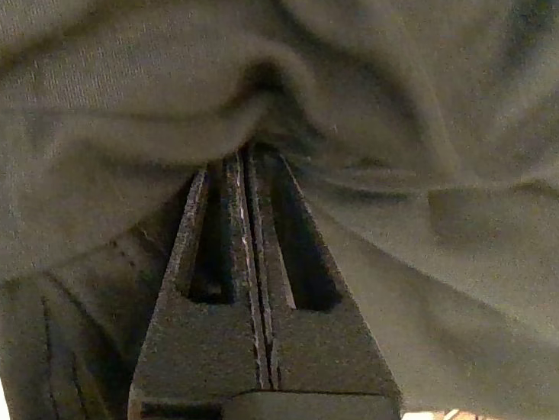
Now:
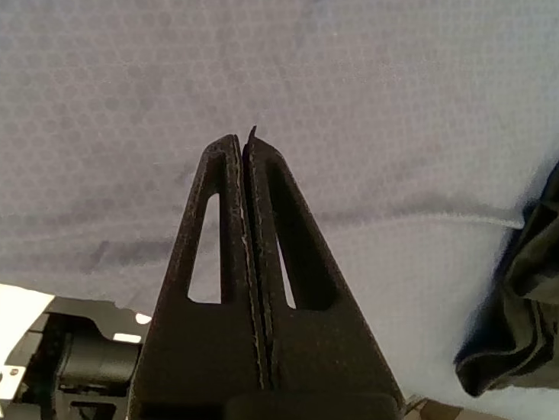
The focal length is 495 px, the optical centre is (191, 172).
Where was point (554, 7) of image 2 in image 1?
out of view
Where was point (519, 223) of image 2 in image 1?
out of view
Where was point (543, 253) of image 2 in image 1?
out of view
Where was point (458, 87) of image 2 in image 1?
out of view
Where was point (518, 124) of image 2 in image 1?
out of view
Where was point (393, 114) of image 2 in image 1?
out of view
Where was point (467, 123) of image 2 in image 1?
out of view
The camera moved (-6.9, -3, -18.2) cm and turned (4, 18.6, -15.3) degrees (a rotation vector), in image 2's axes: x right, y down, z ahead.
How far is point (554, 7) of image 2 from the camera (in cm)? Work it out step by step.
Match in image 1: out of view, so can't triangulate
Estimated depth ≈ 27.7 cm
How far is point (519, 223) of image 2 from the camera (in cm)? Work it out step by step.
Match in image 1: out of view, so can't triangulate
Estimated depth ≈ 34.3 cm
